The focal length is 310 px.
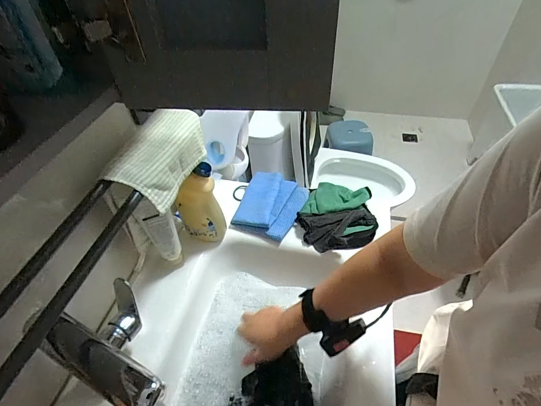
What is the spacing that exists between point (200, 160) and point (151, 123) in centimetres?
9.1

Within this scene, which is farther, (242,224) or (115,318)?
(242,224)

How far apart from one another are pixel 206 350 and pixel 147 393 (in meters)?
0.274

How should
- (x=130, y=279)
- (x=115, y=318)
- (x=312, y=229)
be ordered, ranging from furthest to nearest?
(x=312, y=229), (x=130, y=279), (x=115, y=318)

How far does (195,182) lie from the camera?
1.706 feet

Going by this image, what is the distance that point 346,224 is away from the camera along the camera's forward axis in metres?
0.616

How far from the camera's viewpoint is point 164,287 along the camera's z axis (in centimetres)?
58.5

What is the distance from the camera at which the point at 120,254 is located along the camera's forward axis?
1.655 ft

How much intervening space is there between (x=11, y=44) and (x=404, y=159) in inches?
72.17

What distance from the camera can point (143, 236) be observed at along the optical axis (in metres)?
0.522

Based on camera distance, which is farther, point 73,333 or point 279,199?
point 279,199

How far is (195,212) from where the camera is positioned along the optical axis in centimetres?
57.8

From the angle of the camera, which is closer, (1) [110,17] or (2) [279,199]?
(1) [110,17]

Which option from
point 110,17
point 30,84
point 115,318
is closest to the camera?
point 110,17

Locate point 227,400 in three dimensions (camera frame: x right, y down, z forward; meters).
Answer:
(-0.072, 0.328, 0.521)

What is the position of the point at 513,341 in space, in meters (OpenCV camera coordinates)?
(0.173, 0.098, 0.223)

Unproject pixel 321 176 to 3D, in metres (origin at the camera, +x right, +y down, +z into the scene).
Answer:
(0.224, -0.116, 1.384)

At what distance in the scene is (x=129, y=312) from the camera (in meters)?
0.461

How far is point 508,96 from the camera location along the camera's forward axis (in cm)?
146.0

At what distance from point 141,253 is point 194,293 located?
141 millimetres

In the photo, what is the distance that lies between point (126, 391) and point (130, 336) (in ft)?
0.583

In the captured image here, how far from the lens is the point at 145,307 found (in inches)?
21.75

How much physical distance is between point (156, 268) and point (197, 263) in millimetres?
79
